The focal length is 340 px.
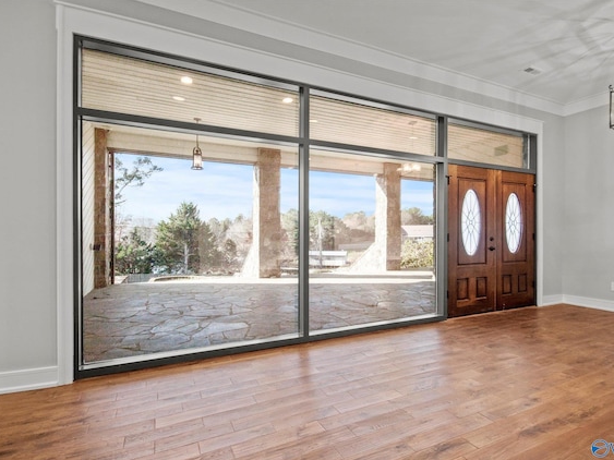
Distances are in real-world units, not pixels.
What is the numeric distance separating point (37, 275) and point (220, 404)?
69.1 inches

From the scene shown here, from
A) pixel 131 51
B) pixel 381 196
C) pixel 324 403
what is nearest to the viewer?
pixel 324 403

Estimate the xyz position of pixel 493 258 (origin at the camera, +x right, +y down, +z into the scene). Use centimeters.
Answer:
(284, 44, 519)

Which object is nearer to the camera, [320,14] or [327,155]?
[320,14]

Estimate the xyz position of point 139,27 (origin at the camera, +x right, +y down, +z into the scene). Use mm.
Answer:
(-1438, -1733, 2931)

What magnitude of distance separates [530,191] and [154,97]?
564 cm

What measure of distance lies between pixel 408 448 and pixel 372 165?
325cm

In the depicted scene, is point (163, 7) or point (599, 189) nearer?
point (163, 7)

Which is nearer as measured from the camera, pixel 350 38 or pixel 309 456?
pixel 309 456

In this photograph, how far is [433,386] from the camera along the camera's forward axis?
8.66 feet

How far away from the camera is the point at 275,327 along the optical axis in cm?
372

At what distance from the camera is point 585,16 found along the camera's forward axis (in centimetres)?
335

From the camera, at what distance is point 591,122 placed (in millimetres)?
5500

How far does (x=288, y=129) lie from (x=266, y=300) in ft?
6.21

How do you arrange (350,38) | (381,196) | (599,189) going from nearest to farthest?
(350,38) < (381,196) < (599,189)

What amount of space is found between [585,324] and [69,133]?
6142mm

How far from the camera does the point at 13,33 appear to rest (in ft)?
8.50

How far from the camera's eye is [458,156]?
4.86 m

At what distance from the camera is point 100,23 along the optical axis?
2.81 metres

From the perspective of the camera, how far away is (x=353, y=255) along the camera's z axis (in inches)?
171

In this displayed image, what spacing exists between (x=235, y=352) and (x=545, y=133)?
5.92 metres

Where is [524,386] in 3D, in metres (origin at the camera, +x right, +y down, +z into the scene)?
(1.69, 1.22, 2.64)

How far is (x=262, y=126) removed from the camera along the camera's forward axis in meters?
3.55
